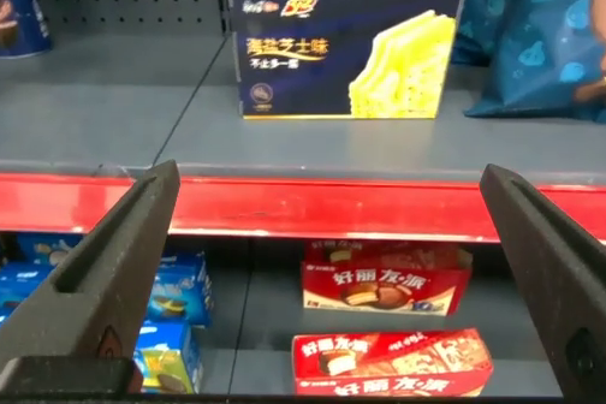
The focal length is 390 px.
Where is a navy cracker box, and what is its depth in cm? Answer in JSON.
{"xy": [342, 45], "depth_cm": 29.1}
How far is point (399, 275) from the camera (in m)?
0.611
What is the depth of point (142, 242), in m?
0.097
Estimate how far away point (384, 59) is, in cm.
30.1
